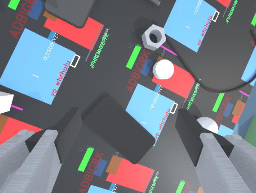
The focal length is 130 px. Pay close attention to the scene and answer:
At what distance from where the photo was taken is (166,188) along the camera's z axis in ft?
0.97

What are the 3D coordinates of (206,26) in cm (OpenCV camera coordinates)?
(16.9, -15.2, 27.2)

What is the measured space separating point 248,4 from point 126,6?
0.28 meters

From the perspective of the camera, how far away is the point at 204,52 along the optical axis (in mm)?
278

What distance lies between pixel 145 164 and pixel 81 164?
0.422 ft

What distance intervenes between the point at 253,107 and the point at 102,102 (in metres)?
1.47

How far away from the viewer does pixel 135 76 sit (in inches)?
10.08

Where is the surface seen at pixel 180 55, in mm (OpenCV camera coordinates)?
(109, -85, 263)

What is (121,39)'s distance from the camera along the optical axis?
0.24 metres

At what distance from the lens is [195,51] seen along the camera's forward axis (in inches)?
10.77

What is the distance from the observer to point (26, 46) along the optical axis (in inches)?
8.48

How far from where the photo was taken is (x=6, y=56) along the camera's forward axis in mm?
212

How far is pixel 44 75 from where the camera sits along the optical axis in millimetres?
226
